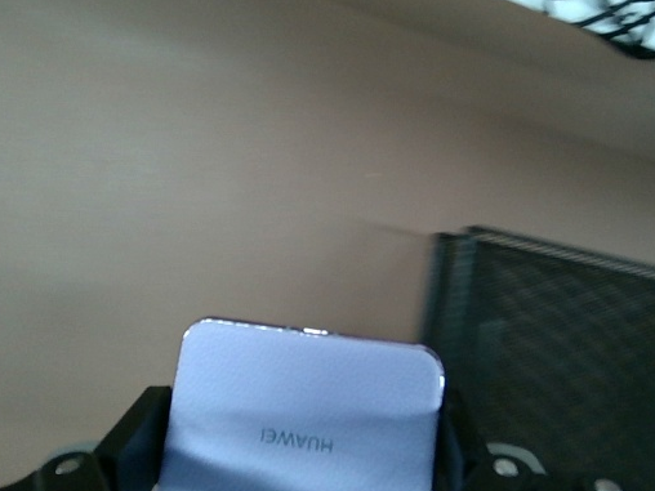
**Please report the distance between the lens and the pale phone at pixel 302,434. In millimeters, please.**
137 millimeters.

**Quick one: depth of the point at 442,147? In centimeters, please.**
36.5 centimeters.

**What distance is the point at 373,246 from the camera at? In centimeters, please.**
35.6 centimeters.

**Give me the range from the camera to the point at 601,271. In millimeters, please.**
369 millimeters.

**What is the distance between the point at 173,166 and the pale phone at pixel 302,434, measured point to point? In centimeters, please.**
25.5 centimeters.

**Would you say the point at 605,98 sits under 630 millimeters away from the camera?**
Yes.

